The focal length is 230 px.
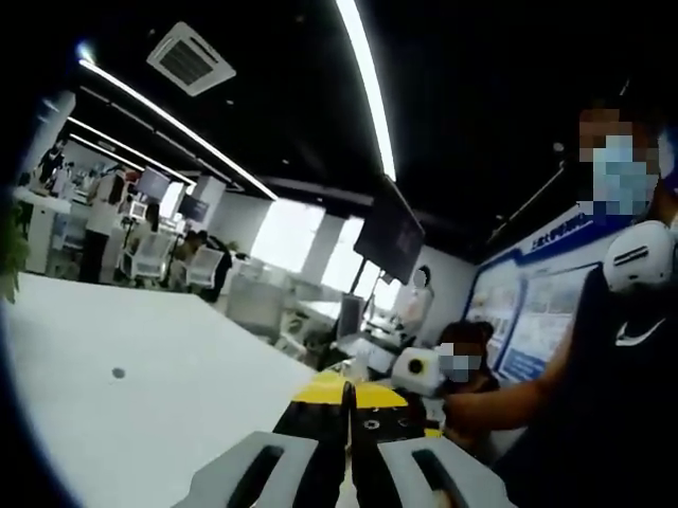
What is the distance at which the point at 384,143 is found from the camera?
1.851 meters

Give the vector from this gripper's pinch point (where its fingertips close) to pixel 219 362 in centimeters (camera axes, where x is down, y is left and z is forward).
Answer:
(22.8, 42.0, 47.5)

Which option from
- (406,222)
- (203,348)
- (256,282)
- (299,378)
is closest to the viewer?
(203,348)

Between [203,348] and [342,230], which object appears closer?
[203,348]

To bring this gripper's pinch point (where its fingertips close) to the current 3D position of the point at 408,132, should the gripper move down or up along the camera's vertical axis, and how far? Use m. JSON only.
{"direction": "up", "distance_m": 1.644}

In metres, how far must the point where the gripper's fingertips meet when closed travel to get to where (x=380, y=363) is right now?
0.922

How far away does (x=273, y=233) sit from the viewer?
536.7 centimetres

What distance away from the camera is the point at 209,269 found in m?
2.547

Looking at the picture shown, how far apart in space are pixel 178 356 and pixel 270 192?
532.3cm

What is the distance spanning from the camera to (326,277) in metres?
4.983

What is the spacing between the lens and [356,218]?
514.9 cm

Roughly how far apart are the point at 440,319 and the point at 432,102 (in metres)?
3.814

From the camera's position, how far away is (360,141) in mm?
2569

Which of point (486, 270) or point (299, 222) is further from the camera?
point (299, 222)

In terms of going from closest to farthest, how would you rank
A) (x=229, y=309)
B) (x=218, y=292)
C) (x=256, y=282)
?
(x=229, y=309), (x=256, y=282), (x=218, y=292)

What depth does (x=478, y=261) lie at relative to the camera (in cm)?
424.0

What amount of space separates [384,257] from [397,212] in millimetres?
222

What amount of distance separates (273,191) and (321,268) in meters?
2.332

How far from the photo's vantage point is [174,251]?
266.8 centimetres

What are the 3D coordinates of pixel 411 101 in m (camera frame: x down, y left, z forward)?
(-1.651, -0.575, 1.569)

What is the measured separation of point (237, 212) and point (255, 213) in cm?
63.6

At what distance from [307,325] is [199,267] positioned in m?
1.618

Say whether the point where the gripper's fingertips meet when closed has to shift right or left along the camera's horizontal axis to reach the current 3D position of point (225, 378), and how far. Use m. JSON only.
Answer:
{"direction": "left", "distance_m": 0.362}

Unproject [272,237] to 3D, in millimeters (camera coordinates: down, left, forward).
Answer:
(-981, 1947, 5355)

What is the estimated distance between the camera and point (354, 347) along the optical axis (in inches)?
40.70

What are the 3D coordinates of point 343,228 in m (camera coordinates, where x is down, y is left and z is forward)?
(-1.128, 0.151, 5.143)

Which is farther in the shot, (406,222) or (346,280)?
(346,280)
